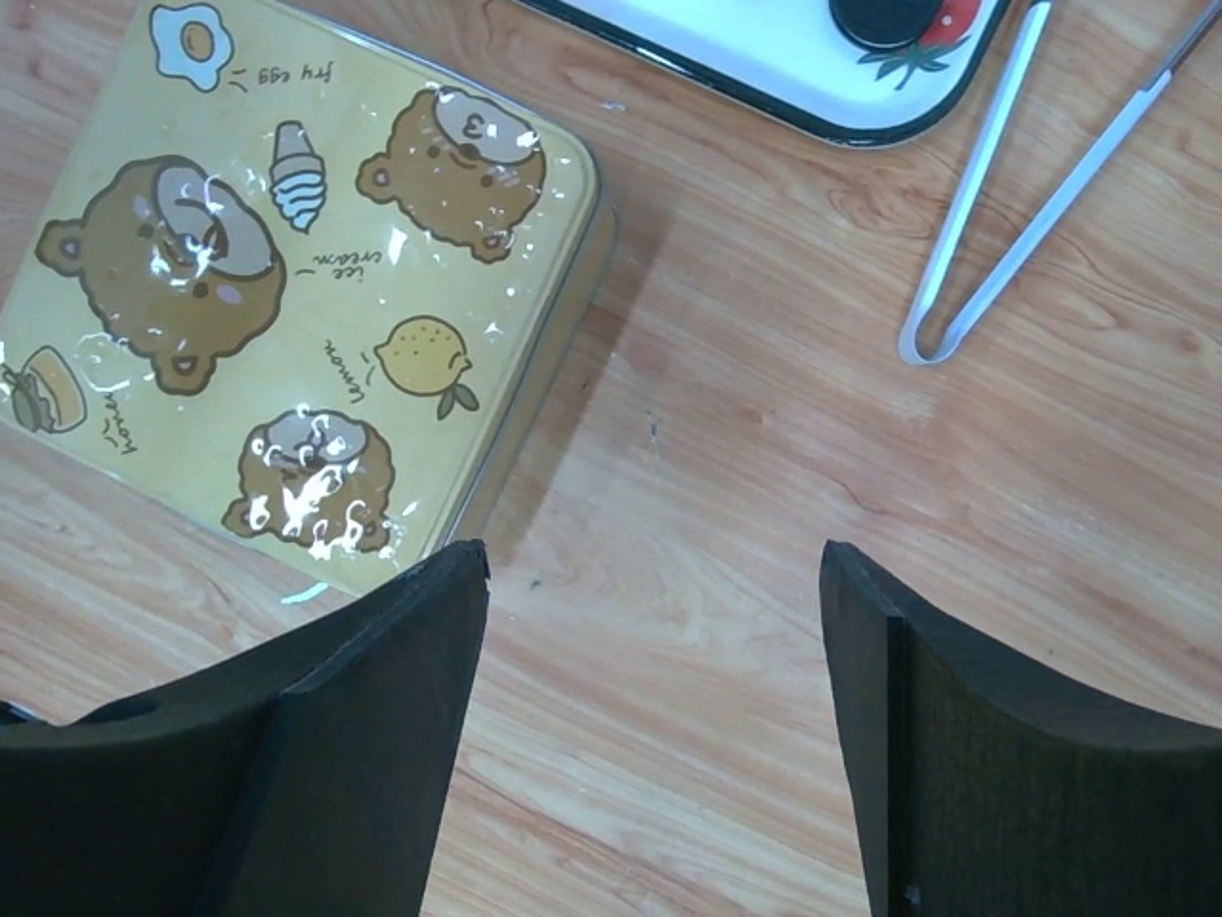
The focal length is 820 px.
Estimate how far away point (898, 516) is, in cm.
34.3
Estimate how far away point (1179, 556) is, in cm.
33.8
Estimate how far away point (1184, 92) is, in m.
0.34
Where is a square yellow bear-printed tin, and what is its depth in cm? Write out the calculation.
Position in the image: (317, 256)
Edges: (194, 517), (410, 55)
Span in pixels = sqrt((410 - 194)**2 + (517 - 55)**2) = 510 px
Physical span ~ 18.2 cm
Depth = focal length * physical span / span in pixels = 820 * 18.2 / 510 = 29.3 cm
